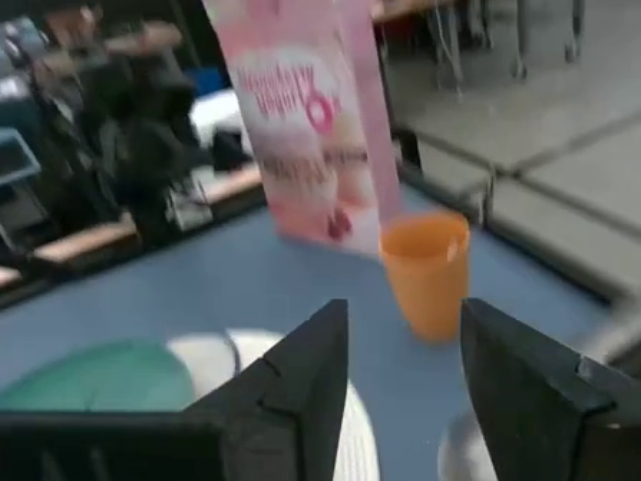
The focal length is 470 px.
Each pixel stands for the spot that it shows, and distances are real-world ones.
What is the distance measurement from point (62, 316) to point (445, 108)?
307.6 cm

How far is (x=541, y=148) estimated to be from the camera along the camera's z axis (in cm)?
239.1

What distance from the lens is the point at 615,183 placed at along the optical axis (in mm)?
1948

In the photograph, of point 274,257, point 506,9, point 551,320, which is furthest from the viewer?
point 506,9

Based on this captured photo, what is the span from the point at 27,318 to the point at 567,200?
1979 millimetres

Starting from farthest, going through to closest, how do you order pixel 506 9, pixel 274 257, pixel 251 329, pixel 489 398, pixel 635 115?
pixel 506 9 > pixel 635 115 > pixel 274 257 > pixel 251 329 > pixel 489 398

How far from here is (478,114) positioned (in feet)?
9.88

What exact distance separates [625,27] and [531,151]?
2.44 metres

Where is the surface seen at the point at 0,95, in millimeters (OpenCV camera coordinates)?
(-1559, -710, 2369)

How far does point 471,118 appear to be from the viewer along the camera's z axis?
9.749 feet

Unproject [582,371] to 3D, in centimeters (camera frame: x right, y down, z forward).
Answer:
(3.9, 1.9, 6.5)

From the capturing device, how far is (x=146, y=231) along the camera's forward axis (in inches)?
27.46

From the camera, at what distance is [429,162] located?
2592 millimetres

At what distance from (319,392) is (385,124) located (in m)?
0.43

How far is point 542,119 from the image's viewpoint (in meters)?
2.69

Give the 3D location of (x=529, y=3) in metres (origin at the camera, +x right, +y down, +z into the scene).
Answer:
(1.519, -1.719, 3.193)

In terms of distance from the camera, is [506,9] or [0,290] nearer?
[0,290]

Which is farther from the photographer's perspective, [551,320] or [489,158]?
[489,158]

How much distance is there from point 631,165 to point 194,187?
82.06 inches

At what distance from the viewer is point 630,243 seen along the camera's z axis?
1607 mm

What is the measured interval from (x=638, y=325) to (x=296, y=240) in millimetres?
499

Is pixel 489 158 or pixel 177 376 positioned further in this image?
pixel 489 158

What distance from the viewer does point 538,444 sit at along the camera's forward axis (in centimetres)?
6.6
